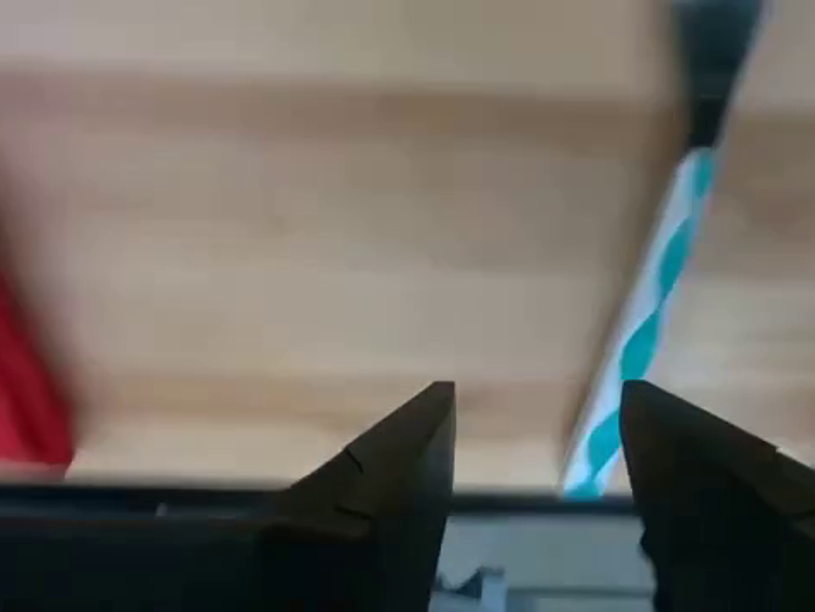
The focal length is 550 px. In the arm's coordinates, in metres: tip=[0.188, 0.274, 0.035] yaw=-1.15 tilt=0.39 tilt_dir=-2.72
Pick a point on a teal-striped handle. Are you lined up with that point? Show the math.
Teal-striped handle: pixel (636, 346)
Where the gripper would land: (526, 273)
Error right in the image: about 0.031 m
Error up in the image: about -0.023 m
Image right, in the arm's axes = (cos(yaw), sin(yaw)) = (cos(-1.15), sin(-1.15)) = (0.408, -0.913)
Image up, in the arm's axes = (-sin(yaw), cos(yaw)) = (0.913, 0.408)
Move = error right * image right + error up * image up = 0.031 * (0.408, -0.913) + (-0.023) * (0.913, 0.408) = (-0.008, -0.038) m
Goal = tip + move = (0.188, 0.274) + (-0.008, -0.038) = (0.180, 0.236) m
Length of the move = sqrt((-0.008)^2 + (-0.038)^2) = 0.039 m
Lined up (within 0.02 m)? 0.039 >= 0.02, so no
